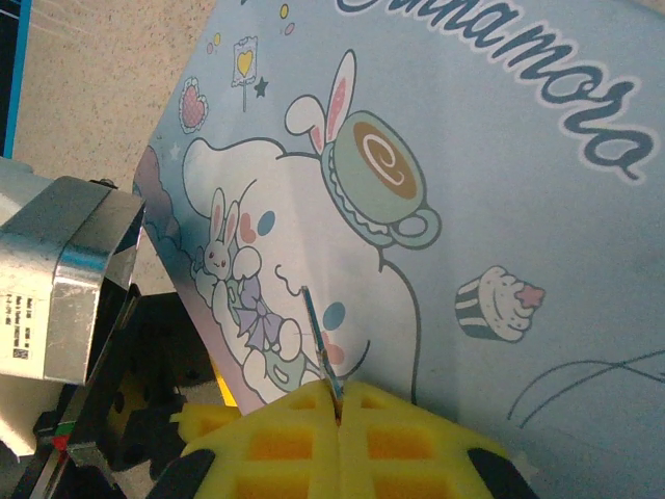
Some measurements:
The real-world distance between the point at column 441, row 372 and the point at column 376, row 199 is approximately 0.040 metres.
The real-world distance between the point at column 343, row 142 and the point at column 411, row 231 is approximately 0.029 metres.
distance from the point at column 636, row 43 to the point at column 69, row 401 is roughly 0.172 metres
